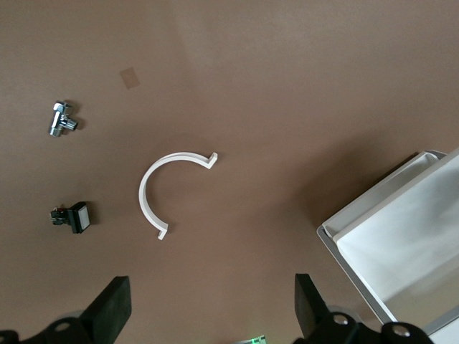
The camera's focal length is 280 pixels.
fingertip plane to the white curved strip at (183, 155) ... 33.8 cm
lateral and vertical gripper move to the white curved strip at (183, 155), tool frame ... left 7.5 cm and up 6.7 cm
